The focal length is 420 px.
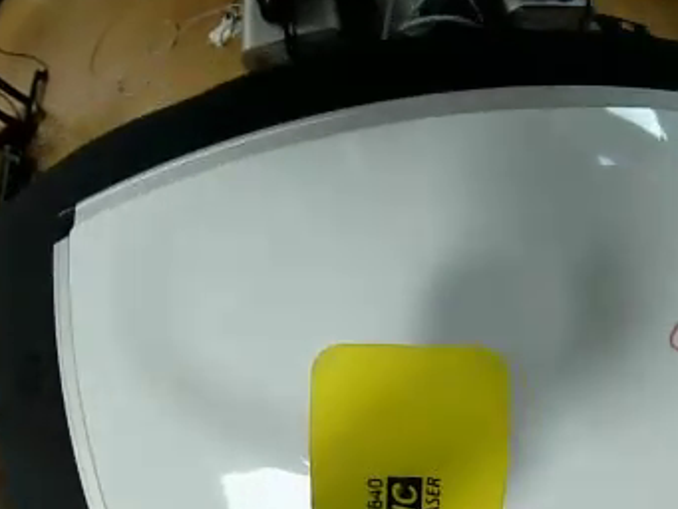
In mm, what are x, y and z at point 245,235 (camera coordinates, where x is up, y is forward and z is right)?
(12, 226, -51)

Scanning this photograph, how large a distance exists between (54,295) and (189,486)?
162 millimetres

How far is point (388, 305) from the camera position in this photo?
0.666 ft

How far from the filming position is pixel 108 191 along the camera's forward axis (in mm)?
255

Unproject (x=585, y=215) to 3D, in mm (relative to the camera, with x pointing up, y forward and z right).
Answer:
(27, 197, 129)

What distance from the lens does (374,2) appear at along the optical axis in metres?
0.873

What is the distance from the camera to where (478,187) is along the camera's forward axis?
0.210 meters

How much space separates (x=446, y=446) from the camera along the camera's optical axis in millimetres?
80

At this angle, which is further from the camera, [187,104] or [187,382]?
[187,104]

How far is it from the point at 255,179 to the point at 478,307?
5.46 inches

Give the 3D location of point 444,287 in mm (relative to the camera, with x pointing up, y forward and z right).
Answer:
(-15, 201, 51)

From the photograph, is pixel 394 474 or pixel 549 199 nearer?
pixel 394 474

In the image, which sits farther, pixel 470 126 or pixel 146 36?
pixel 146 36

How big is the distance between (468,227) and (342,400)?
0.143 m

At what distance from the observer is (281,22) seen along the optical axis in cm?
82.7

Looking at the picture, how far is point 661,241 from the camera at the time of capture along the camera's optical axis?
0.610ft

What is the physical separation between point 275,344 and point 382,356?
12.9 centimetres

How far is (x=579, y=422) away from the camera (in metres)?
0.172

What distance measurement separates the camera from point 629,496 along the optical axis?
0.509ft

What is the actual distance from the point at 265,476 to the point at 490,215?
17.8 cm

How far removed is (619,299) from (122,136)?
0.332 meters

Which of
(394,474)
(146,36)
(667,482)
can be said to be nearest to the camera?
(394,474)

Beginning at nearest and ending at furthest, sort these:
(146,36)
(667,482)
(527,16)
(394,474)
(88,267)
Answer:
(394,474), (667,482), (88,267), (527,16), (146,36)
